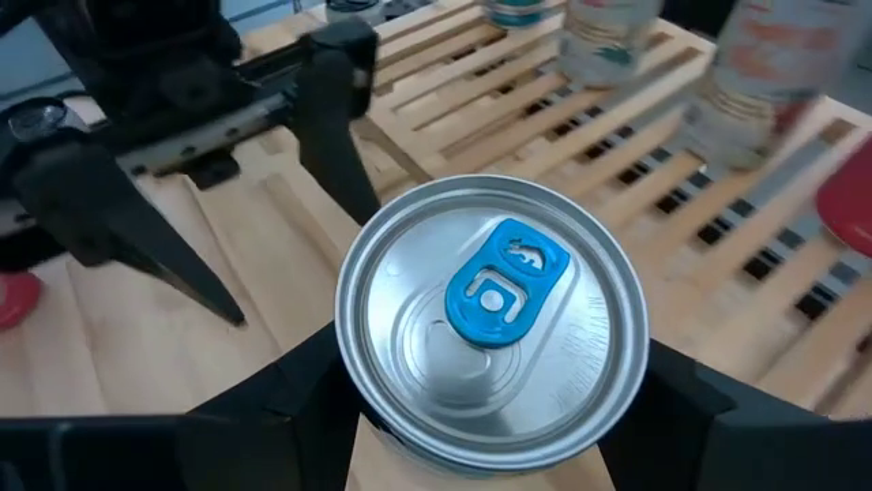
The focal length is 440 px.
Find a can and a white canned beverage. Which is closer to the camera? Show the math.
Can: at (492, 315), depth ~ 7.5 cm
White canned beverage: at (788, 41), depth ~ 19.7 cm
Comparison: 7.5 < 19.7
Closer to the camera: can
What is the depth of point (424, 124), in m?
0.30
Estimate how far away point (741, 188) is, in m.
0.25
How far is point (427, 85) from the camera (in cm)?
31.9
